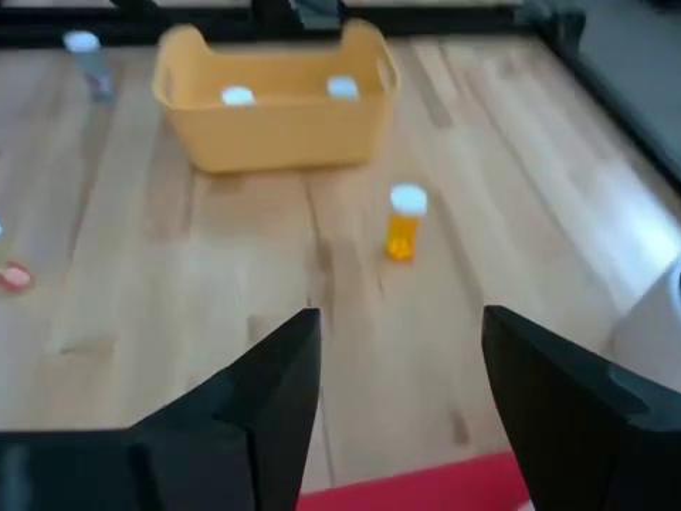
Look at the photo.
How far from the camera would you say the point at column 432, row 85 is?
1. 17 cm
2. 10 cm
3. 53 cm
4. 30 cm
3
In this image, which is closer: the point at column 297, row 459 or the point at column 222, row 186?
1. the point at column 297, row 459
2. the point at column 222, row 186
1
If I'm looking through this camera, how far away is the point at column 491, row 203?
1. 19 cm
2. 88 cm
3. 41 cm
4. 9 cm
3
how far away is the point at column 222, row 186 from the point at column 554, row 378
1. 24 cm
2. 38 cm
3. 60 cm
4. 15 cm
2
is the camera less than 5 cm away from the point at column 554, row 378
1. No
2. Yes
1
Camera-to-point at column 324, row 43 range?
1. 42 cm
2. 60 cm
2
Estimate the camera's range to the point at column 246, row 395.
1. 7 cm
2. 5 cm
1
